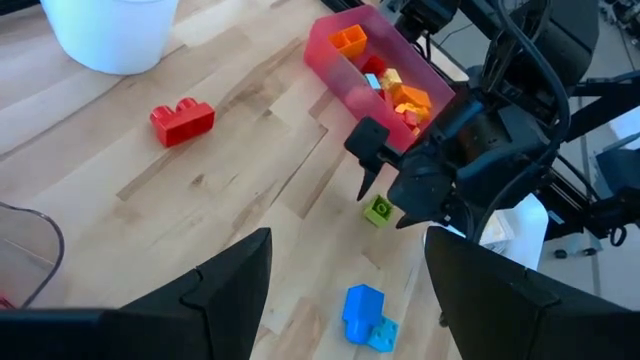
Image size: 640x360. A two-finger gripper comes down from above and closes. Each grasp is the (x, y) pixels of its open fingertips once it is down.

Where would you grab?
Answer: [[140, 122], [219, 126]]

